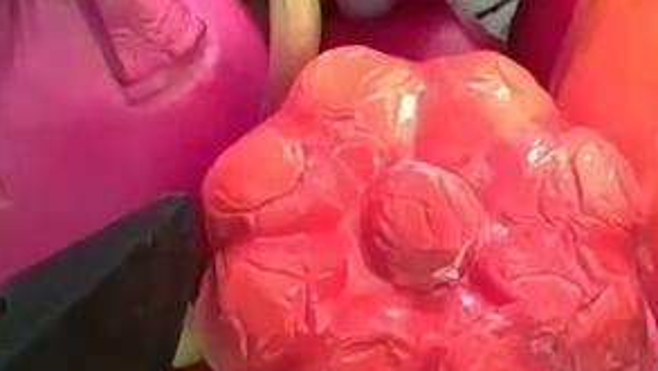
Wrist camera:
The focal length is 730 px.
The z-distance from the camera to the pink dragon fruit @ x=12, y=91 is one hundred twenty-four millimetres.
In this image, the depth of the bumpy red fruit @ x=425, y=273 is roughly one hundred four millimetres.
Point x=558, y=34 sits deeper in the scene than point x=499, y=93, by seventy-seven millimetres.
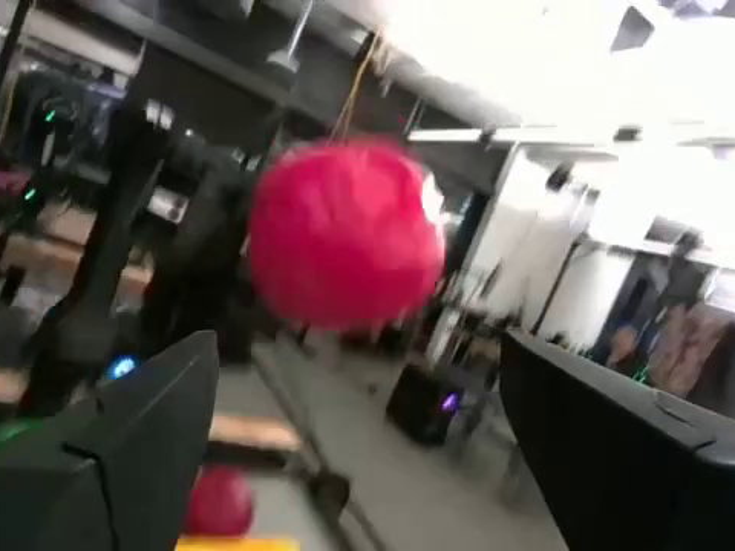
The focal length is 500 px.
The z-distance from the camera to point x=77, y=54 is three thousand nine hundred sixty-eight millimetres.
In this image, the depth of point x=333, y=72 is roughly four thousand five hundred forty-six millimetres.
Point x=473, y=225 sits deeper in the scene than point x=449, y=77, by six hundred ninety-nine millimetres.
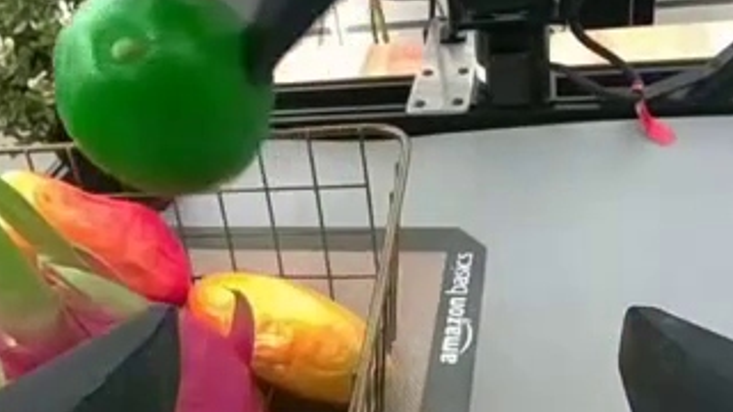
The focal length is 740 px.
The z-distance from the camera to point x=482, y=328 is four hundred twenty-two millimetres.
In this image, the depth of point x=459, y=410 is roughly three hundred eighty millimetres.
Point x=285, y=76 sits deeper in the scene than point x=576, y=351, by two hundred ninety-eight millimetres.
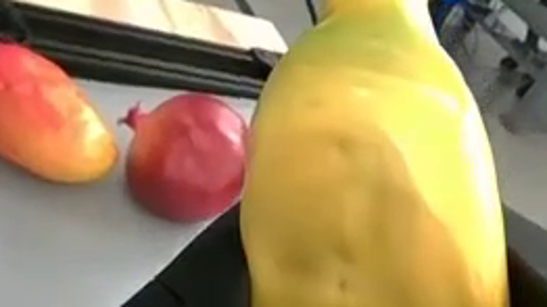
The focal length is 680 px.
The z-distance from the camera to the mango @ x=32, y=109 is three hundred ninety-six millimetres.
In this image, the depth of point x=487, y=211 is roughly seventy-eight millimetres.
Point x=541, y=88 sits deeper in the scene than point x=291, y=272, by three thousand thirty-three millimetres.
